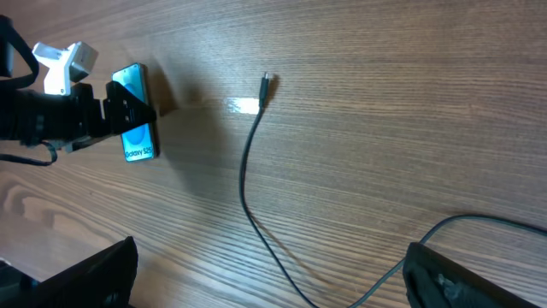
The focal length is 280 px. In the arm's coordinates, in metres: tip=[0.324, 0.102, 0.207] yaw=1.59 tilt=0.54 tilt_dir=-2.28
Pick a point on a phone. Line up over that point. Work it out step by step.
Phone: pixel (138, 138)
Where the gripper would land: (356, 172)
Gap right in the image ≈ -0.321 m
Gap up in the image ≈ 0.032 m
Image right, in the arm's axes = (cos(yaw), sin(yaw)) = (cos(1.59), sin(1.59)) = (-0.019, 1.000)
Image up, in the arm's axes = (-sin(yaw), cos(yaw)) = (-1.000, -0.019)
Move = gap right × image right + gap up × image up = -0.321 × (-0.019, 1.000) + 0.032 × (-1.000, -0.019) = (-0.026, -0.322) m
Goal = tip + move = (0.324, 0.102) + (-0.026, -0.322) = (0.298, -0.220) m
Length of the move = √((-0.026)² + (-0.322)²) = 0.323 m
Lined up before moving (within 0.02 m)? 0.323 ≥ 0.02, so no
